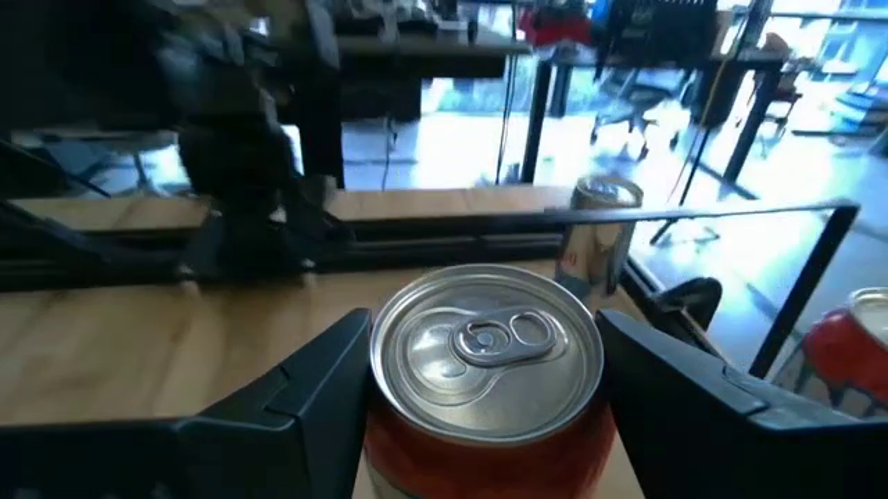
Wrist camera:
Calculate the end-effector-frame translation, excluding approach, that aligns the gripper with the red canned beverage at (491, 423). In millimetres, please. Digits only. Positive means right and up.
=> -3, -6
